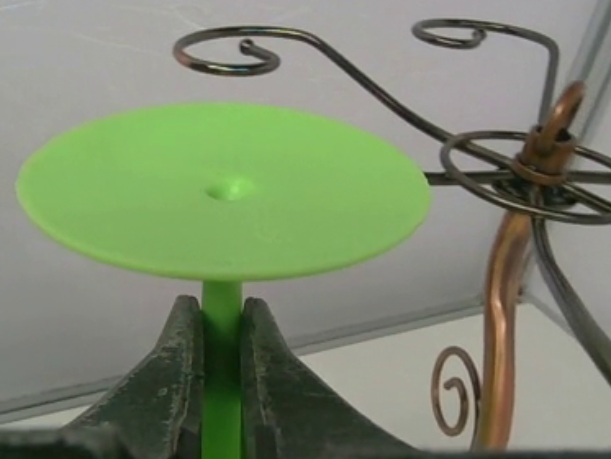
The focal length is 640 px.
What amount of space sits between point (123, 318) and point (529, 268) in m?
0.470

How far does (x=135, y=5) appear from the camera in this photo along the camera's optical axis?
0.415 meters

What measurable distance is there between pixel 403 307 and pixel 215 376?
621 millimetres

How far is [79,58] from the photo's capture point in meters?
0.414

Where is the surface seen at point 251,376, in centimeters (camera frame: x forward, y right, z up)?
(10.1, -0.9, -2.3)

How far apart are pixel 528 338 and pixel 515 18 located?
1.010ft

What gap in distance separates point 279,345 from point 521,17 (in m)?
0.551

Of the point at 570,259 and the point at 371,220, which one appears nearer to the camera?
the point at 371,220

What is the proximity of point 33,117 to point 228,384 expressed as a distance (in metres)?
0.353

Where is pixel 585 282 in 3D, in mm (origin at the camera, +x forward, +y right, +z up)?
(700, 289, -56)

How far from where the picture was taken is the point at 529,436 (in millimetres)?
550

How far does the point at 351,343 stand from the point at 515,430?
0.159 m

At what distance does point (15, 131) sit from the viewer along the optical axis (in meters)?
0.418

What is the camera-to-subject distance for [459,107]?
1.996 ft

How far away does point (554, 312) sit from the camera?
2.378ft

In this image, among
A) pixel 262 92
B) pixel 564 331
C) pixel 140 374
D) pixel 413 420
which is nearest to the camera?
pixel 140 374

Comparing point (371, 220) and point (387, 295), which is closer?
point (371, 220)

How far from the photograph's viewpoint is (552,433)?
1.835ft

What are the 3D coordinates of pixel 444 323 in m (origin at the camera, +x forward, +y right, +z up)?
(0.661, 0.138, -0.095)

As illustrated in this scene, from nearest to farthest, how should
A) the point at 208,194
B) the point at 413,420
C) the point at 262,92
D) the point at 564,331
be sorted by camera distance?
the point at 208,194
the point at 262,92
the point at 413,420
the point at 564,331

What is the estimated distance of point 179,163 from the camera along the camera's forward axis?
127 millimetres

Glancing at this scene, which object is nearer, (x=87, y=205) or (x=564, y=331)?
(x=87, y=205)

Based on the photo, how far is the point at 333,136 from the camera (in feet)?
0.473
